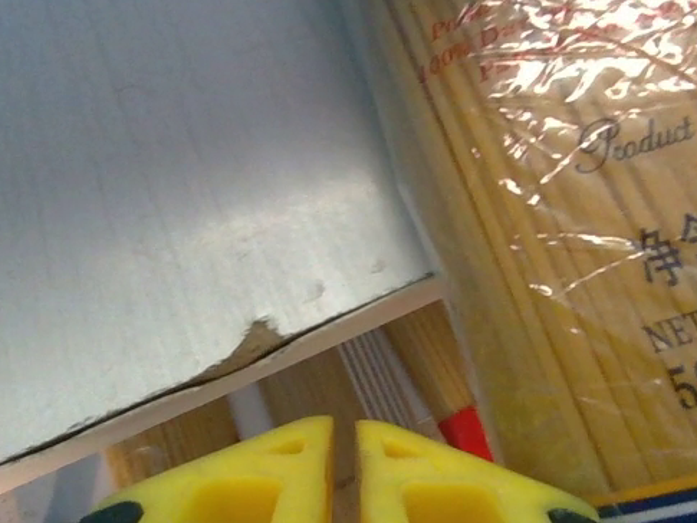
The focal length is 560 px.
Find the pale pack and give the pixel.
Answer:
(594, 186)

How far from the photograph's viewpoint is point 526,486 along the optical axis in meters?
0.068

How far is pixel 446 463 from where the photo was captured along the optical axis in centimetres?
7.4

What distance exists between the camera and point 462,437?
13.27 inches

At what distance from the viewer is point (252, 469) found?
0.072 metres

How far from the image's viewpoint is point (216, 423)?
340mm

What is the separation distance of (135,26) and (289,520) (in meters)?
0.106

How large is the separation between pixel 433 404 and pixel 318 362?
0.076 metres

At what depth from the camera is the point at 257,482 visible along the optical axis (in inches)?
2.77

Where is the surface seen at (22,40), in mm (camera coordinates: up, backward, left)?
(48, -119, 72)

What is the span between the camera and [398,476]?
71 mm

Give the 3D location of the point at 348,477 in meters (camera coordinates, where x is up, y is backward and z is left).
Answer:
(-0.122, -0.319, 0.000)

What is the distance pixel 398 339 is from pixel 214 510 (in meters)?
0.298

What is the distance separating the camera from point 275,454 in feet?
0.252
